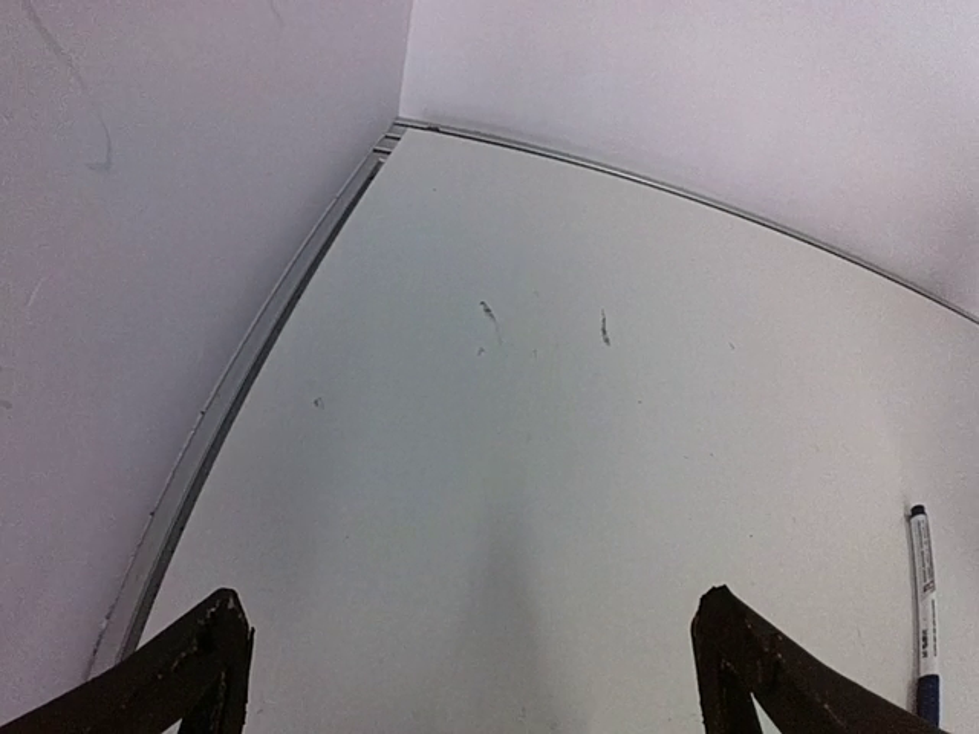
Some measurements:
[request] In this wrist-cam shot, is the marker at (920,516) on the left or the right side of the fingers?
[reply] Right.
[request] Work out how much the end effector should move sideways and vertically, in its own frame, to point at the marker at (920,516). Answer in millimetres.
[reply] Right: 263mm and down: 93mm.
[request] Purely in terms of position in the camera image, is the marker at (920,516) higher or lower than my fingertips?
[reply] Higher.
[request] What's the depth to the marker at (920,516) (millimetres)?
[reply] Approximately 222mm.
